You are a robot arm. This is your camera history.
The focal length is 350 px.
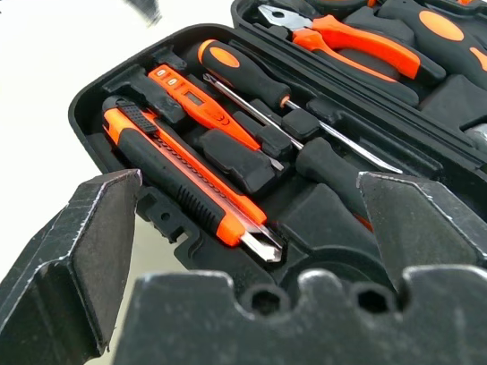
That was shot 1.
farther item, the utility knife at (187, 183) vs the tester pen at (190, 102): The tester pen.
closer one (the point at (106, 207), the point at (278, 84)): The point at (106, 207).
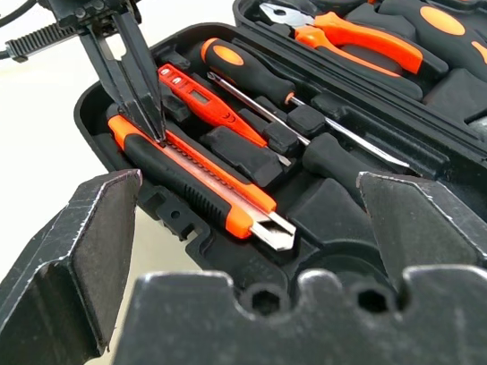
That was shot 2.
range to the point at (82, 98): 23.1cm.
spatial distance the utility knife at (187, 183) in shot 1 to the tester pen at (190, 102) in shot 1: 6.8cm.
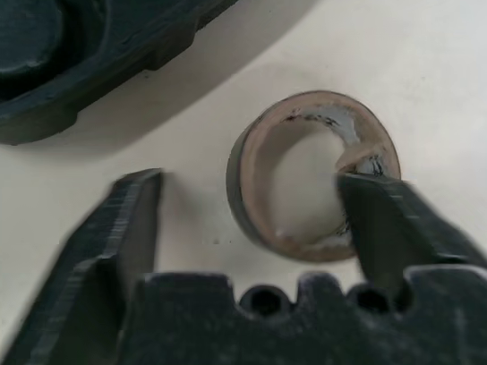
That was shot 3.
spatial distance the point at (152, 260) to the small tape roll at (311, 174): 5.8cm.
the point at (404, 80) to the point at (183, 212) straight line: 9.8cm.
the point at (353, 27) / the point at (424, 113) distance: 4.2cm.
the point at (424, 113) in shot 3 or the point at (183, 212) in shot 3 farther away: The point at (424, 113) in shot 3.
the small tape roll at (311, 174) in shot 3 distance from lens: 11.9cm.
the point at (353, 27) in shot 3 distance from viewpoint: 13.5cm.
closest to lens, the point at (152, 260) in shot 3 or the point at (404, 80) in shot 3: The point at (152, 260) in shot 3.
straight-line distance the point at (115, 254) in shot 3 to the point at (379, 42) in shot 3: 12.4cm.
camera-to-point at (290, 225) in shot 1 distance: 18.2cm.
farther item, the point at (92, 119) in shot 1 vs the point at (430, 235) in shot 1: The point at (92, 119) in shot 1.
